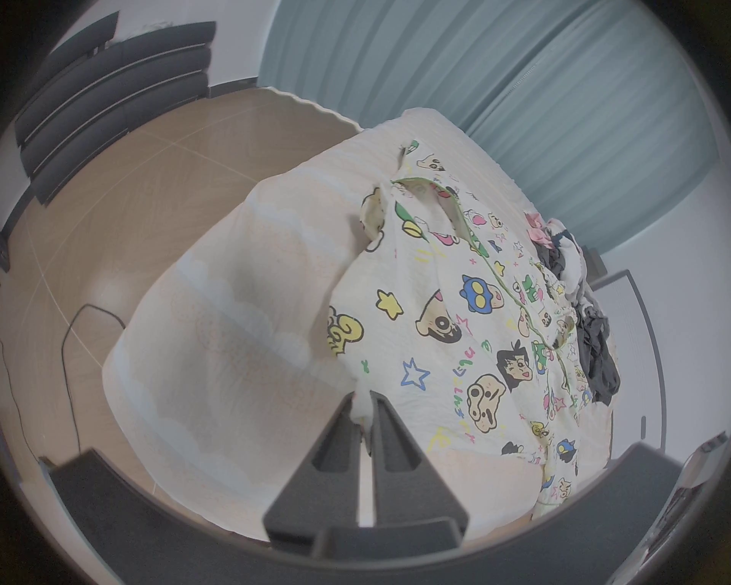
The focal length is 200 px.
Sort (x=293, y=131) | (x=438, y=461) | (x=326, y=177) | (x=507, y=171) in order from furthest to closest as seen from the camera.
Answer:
1. (x=507, y=171)
2. (x=293, y=131)
3. (x=326, y=177)
4. (x=438, y=461)

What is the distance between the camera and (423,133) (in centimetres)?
44.8

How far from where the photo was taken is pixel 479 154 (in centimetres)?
70.4

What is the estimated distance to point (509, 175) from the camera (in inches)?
43.69

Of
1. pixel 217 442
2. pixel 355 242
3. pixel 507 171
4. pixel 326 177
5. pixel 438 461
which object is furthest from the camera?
pixel 507 171

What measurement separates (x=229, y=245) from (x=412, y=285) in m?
0.131

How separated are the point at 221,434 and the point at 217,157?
3.402 feet

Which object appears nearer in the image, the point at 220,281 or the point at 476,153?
the point at 220,281

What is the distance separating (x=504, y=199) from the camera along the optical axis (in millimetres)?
524

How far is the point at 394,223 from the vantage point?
139 mm

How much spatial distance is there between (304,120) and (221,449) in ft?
5.117

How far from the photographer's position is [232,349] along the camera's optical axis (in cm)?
9.2

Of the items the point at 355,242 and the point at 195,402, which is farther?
the point at 355,242

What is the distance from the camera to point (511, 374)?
17.3 centimetres

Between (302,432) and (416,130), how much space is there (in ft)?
2.116

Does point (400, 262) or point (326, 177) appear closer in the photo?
point (400, 262)

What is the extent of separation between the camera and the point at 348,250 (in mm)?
156

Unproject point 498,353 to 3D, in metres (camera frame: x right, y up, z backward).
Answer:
(0.140, -0.064, -0.178)

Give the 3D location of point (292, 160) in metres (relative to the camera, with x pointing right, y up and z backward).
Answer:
(-0.341, 0.624, -0.799)

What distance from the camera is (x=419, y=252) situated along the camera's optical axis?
14.2 cm

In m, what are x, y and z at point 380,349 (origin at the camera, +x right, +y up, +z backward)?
(0.009, -0.031, -0.106)

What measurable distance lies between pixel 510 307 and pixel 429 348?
0.554 ft
